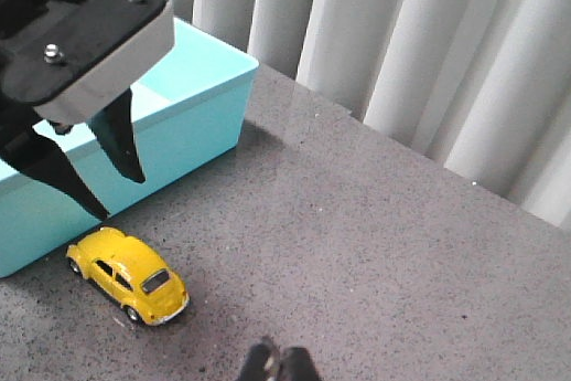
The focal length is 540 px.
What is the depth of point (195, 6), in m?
0.812
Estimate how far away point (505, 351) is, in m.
0.463
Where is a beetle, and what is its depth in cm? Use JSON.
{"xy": [128, 274], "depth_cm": 40.8}
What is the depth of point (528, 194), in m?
0.652
